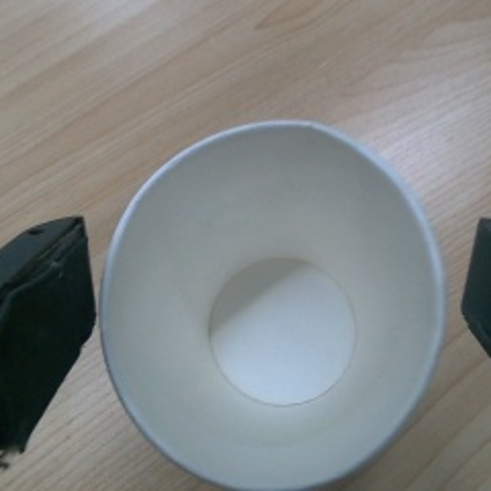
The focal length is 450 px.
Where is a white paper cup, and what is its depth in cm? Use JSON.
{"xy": [275, 285], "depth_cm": 17.0}
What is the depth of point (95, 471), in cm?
15.9
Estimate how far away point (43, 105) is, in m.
0.210
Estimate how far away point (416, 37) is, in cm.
19.8
